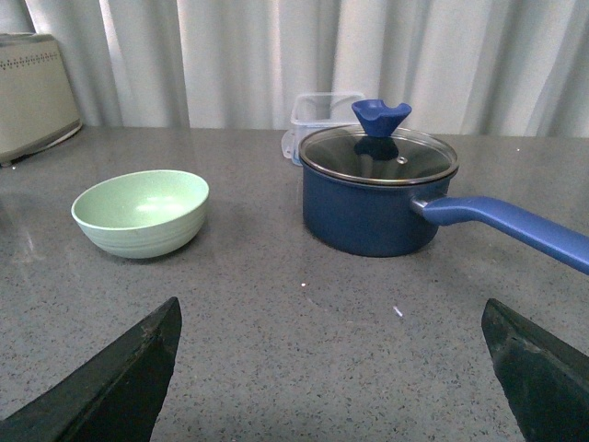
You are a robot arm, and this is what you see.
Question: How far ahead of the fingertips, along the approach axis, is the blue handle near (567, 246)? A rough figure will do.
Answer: Close to 0.12 m.

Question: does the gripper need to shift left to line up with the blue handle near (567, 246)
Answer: Nope

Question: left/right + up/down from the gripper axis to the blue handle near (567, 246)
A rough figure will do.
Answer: Go 0.17 m to the right and 0.06 m down.

